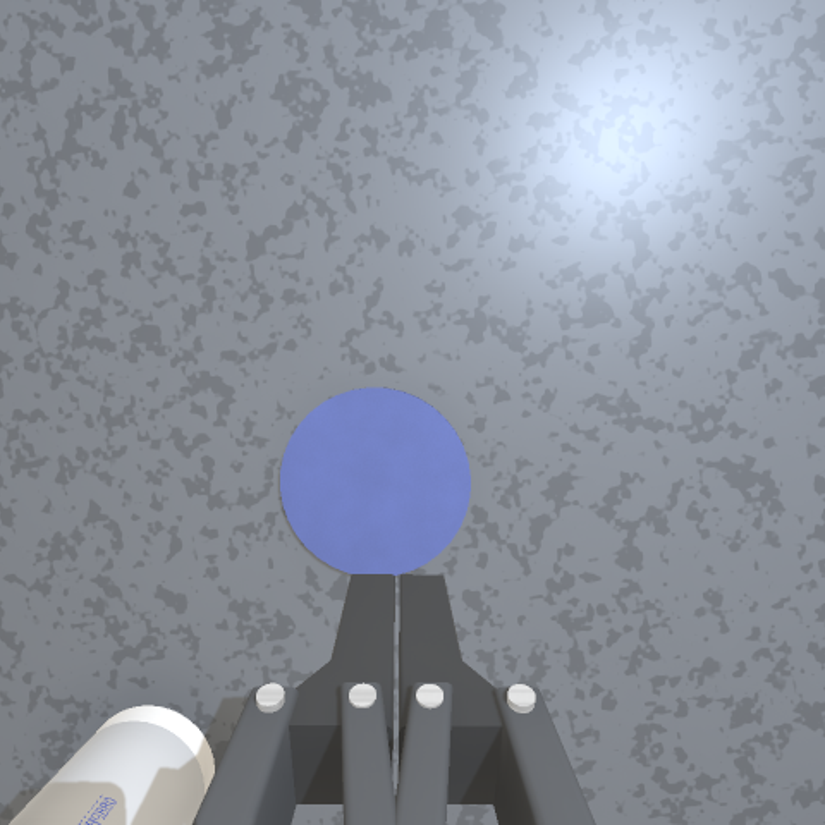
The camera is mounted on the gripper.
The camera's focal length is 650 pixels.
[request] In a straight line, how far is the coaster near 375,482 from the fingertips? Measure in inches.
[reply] 7.0 in.
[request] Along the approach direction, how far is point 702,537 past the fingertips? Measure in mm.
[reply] 149 mm.
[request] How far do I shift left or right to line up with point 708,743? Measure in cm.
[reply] 15.3 cm to the right.
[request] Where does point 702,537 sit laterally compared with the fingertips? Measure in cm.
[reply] 14.7 cm to the right.
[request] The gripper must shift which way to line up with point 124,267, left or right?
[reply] Left.
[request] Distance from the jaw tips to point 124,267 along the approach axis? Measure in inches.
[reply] 8.4 in.
